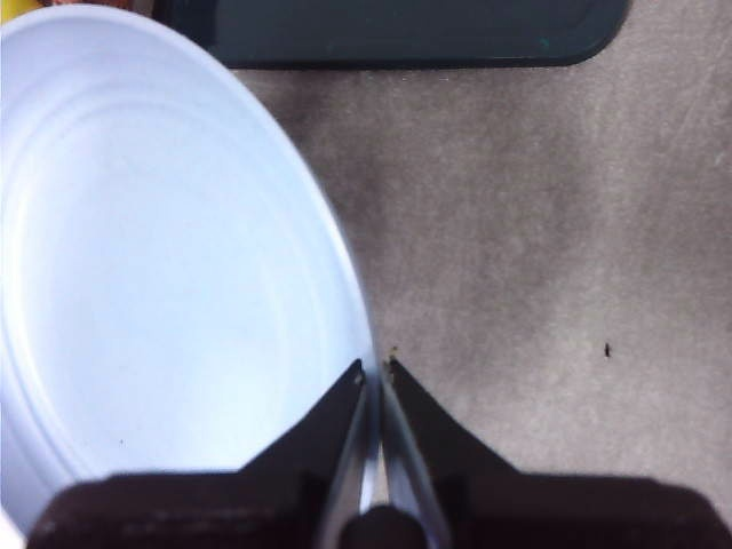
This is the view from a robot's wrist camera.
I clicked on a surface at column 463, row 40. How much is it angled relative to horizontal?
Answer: 4 deg.
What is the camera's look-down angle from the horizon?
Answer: 66 deg.
